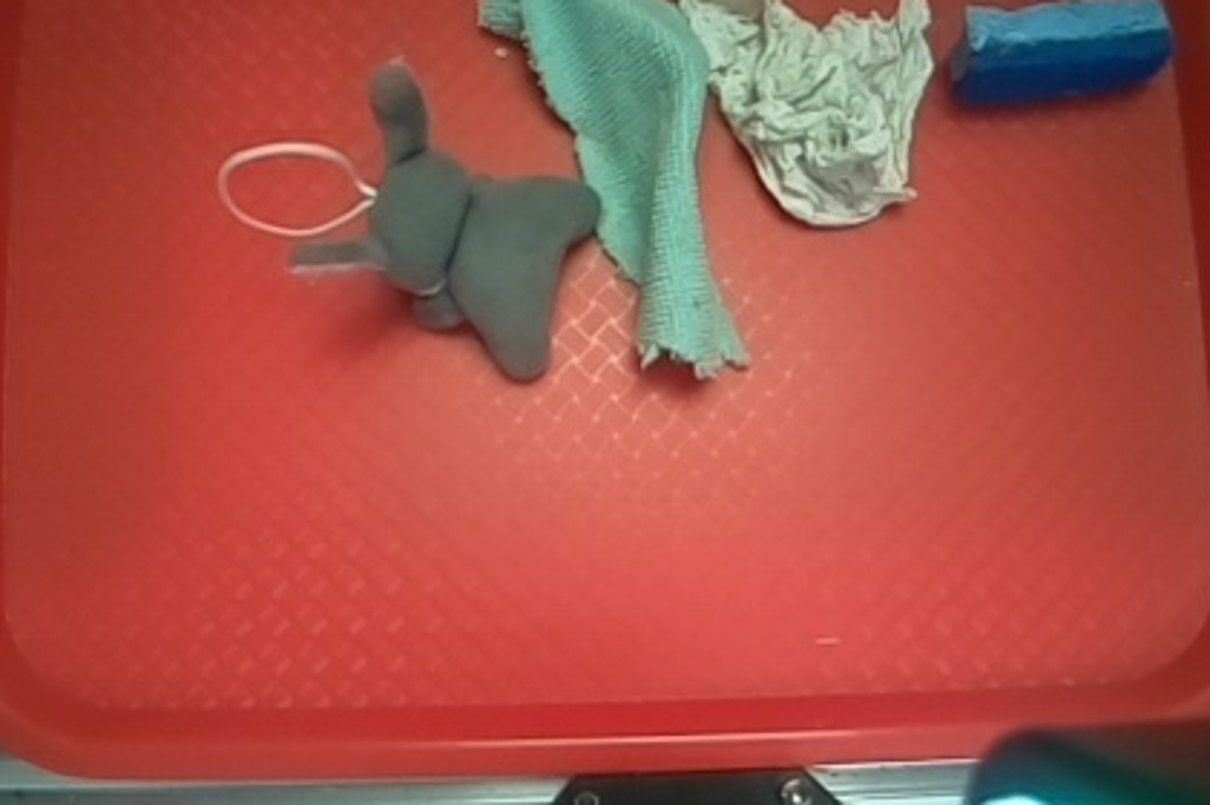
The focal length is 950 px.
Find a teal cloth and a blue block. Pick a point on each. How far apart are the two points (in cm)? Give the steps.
Teal cloth: at (642, 150), depth ~ 27.3 cm
Blue block: at (1059, 47), depth ~ 26.3 cm
Difference in the image plane ~ 12.3 cm
Depth difference = 27.3 - 26.3 = 1.0 cm
Distance = sqrt(difference in the image plane**2 + depth difference**2) = sqrt(12.3**2 + 1.0**2) = 12.3 cm
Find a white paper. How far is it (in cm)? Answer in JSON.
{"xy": [823, 96], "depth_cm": 26.2}
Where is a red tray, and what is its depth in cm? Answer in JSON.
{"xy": [610, 665], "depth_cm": 28.1}
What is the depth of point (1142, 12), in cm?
26.6
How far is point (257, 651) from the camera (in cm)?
27.9
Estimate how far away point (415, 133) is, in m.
0.240
